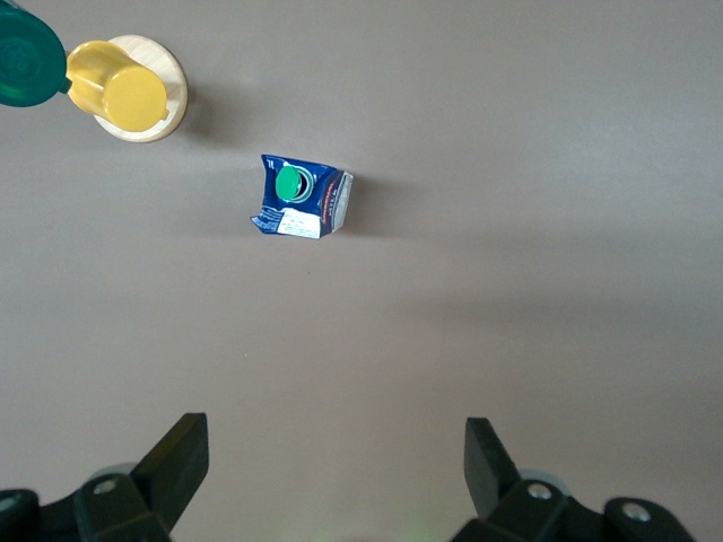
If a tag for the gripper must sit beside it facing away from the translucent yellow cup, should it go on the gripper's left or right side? Right
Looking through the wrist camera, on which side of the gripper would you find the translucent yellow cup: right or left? Left
